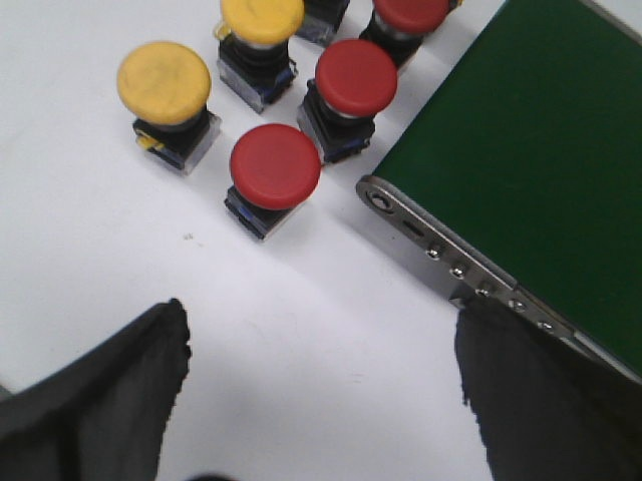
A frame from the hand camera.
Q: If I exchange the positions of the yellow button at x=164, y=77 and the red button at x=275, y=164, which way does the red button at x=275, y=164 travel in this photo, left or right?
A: left
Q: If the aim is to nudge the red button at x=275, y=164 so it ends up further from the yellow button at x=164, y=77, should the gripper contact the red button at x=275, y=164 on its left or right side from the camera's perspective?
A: left
